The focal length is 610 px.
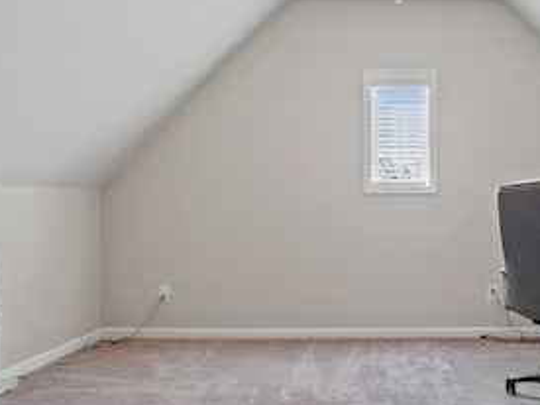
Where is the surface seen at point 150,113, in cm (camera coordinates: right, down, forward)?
(-78, -61, 455)

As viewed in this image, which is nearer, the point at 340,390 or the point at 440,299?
the point at 340,390

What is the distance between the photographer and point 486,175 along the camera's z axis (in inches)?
177

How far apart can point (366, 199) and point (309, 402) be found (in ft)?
6.23

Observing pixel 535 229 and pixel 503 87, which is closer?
pixel 535 229

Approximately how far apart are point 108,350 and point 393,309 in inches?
81.1

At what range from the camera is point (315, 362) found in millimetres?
4022

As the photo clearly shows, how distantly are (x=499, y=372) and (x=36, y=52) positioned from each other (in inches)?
118

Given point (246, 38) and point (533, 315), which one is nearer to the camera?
point (533, 315)

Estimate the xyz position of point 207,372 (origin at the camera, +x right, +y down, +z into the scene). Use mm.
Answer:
(-358, 1057, 3937)

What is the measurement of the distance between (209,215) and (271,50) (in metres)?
1.36

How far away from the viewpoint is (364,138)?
4.70 metres

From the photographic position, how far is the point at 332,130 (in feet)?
15.6

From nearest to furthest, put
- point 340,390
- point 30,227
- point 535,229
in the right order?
point 535,229 → point 340,390 → point 30,227

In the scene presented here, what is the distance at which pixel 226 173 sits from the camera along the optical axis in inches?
193

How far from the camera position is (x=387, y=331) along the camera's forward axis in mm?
4615

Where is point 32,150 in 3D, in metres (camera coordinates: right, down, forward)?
(-1.27, -0.28, 3.82)

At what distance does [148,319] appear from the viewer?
5004 mm

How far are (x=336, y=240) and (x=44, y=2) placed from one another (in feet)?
8.59

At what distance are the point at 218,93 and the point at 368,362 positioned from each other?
235 cm

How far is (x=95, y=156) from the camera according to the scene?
4.49 meters

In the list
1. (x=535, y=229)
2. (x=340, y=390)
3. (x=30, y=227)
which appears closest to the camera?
(x=535, y=229)

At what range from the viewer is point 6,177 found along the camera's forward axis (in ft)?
12.9
